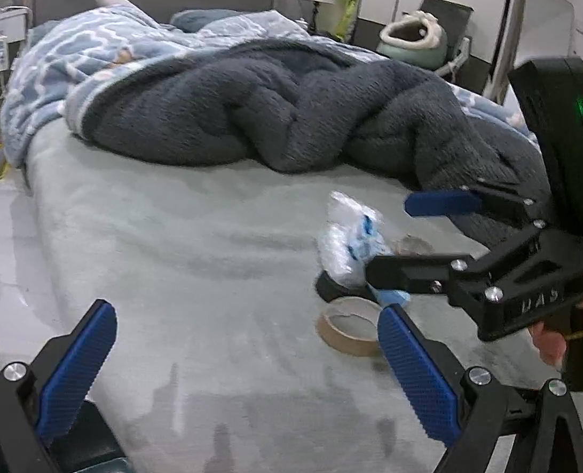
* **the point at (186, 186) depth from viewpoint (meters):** 0.358
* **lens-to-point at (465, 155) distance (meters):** 0.381
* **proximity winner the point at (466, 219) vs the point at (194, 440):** point at (194, 440)
